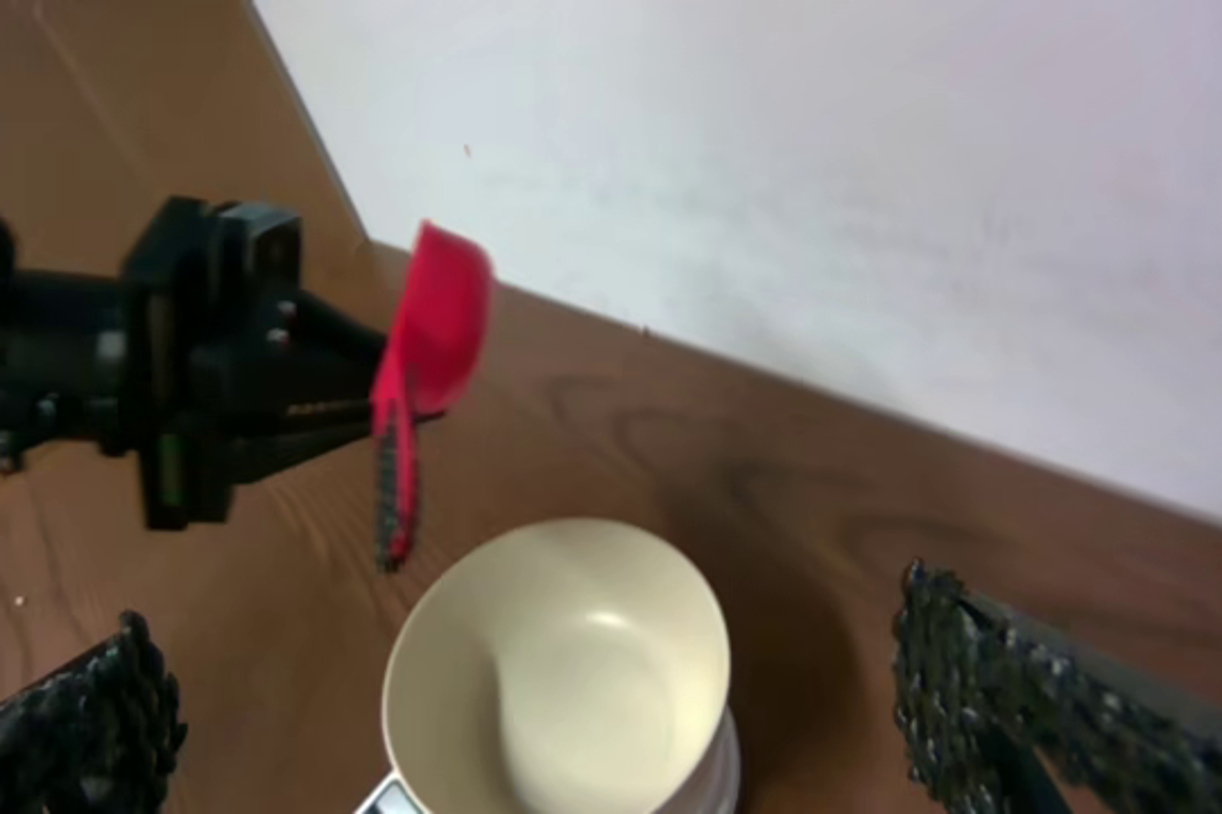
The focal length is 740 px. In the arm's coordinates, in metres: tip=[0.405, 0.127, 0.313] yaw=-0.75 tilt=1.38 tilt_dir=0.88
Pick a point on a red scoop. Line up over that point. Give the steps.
Red scoop: at (440, 324)
Going straight down, the gripper lands: below the picture
Gap right in the picture ≈ -0.026 m
Gap up in the picture ≈ 0.133 m
Picture right, in the arm's axes = (cos(yaw), sin(yaw)) = (cos(-0.75), sin(-0.75)) = (0.732, -0.682)
Picture up, in the arm's axes = (-sin(yaw), cos(yaw)) = (0.682, 0.732)
Move = gap right * picture right + gap up * picture up = -0.026 * (0.732, -0.682) + 0.133 * (0.682, 0.732) = (0.072, 0.115) m
Goal = tip + move = (0.405, 0.127) + (0.072, 0.115) = (0.477, 0.242) m
Distance to move = sqrt(0.072^2 + 0.115^2) = 0.136 m
Lined up already (within 0.02 m)? 0.136 >= 0.02, so no
